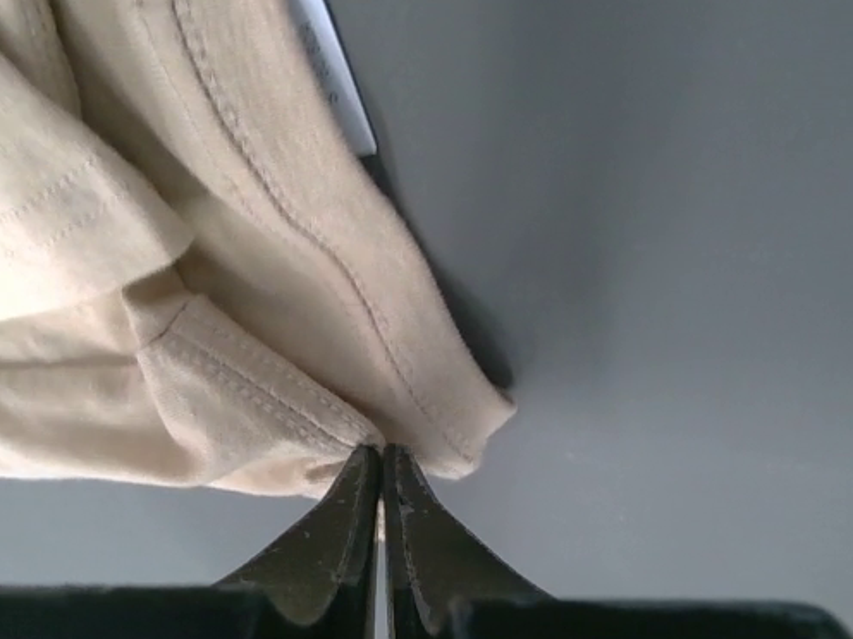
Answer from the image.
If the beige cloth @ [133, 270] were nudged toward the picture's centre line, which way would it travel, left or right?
right
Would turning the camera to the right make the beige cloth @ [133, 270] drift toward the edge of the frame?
yes
